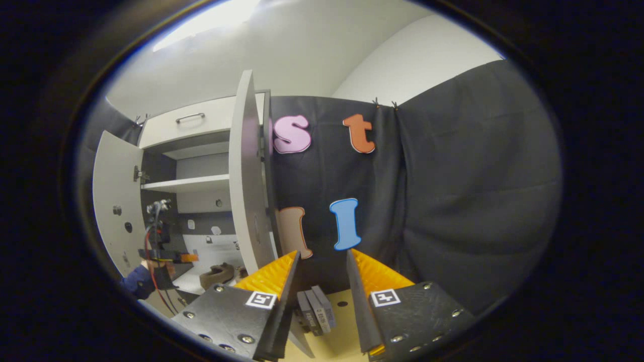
Prompt: How far off is the spot at pixel (202, 93) from whoever took this picture?
(A) 53.1 inches (B) 25.9 inches (C) 37.1 inches (D) 18.1 inches
Response: A

Prompt: How much is the distance from the spot at pixel (238, 105) to the spot at pixel (202, 93)?
(A) 55.4 inches (B) 89.4 inches (C) 21.3 inches (D) 34.4 inches
Response: B

Prompt: Tell me the distance from the viewpoint to the spot at pixel (238, 105).
(A) 6.3 inches (B) 3.5 inches
Response: A

Prompt: How far off is the spot at pixel (417, 113) from whoever took this picture?
(A) 17.1 inches (B) 51.1 inches (C) 29.5 inches (D) 9.9 inches
Response: C

Prompt: I want the one farther from the camera, the spot at pixel (432, 167) or the spot at pixel (347, 94).
(A) the spot at pixel (432, 167) (B) the spot at pixel (347, 94)
Response: B

Prompt: How far off is the spot at pixel (371, 126) from whoever took this picture?
(A) 304.1 inches (B) 33.7 inches (C) 146.0 inches (D) 70.1 inches
Response: B

Prompt: does the spot at pixel (317, 125) exceed 40 inches in distance from the camera
(A) No (B) Yes
Response: A

